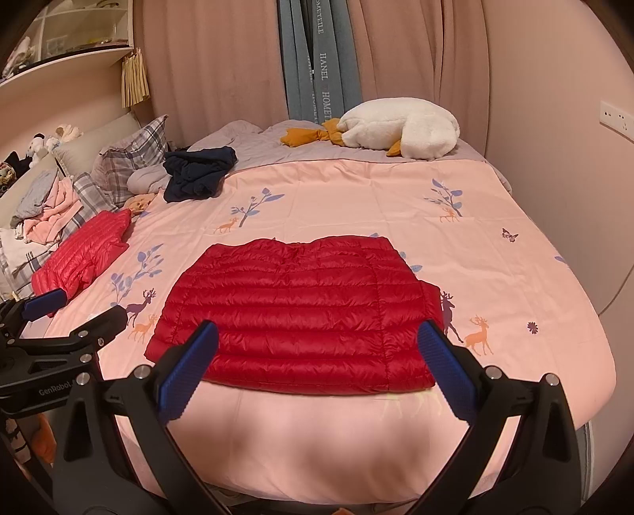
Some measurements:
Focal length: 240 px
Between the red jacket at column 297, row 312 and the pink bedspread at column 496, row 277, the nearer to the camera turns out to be the red jacket.
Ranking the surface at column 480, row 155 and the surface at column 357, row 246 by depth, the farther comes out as the surface at column 480, row 155.
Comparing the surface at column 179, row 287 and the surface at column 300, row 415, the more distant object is the surface at column 179, row 287.
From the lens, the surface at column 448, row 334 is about 330 mm away.
